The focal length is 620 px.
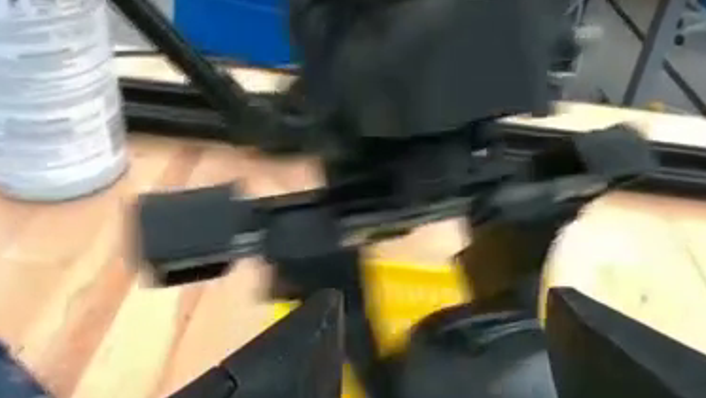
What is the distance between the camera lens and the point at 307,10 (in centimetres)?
20.4

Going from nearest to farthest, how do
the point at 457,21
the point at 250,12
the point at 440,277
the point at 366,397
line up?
the point at 457,21 < the point at 366,397 < the point at 440,277 < the point at 250,12

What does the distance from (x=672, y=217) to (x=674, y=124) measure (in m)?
0.186

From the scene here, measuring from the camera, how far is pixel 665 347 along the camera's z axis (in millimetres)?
77

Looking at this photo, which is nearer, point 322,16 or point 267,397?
point 267,397

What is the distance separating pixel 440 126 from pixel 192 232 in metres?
0.074

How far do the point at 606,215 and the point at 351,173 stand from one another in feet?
1.295

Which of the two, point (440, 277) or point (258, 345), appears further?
point (440, 277)

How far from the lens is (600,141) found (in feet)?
0.704

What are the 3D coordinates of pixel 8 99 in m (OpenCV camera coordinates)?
(-0.233, -0.067, 0.424)

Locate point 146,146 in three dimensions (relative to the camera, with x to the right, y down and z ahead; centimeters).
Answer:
(-18.3, -4.6, 55.5)

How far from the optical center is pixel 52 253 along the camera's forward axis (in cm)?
43.3

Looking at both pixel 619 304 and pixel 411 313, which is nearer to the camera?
pixel 411 313

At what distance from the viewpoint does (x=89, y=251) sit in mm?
437

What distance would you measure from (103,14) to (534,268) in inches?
14.76

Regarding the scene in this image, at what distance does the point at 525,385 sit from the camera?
19.0 cm

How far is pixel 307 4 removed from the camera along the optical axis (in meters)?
0.204

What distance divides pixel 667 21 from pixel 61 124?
242.2 cm

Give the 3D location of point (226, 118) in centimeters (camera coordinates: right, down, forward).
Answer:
(-11.4, -7.3, 56.3)

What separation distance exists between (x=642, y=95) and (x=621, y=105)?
0.094 m

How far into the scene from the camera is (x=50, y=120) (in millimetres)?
440

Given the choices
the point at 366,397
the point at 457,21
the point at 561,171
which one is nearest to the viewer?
the point at 457,21

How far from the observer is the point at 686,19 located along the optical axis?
3.516 metres
